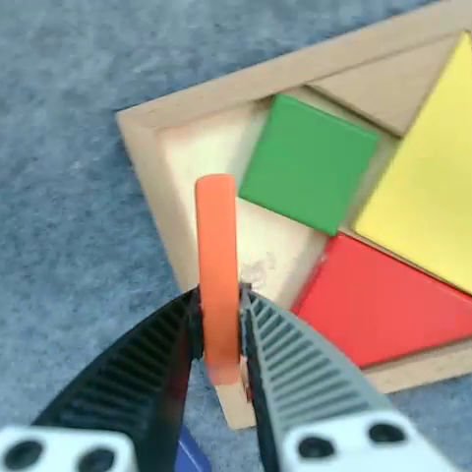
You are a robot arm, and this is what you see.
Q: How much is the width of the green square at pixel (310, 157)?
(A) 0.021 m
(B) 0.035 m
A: (B)
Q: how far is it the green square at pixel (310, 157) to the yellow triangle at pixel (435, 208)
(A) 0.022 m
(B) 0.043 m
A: (B)
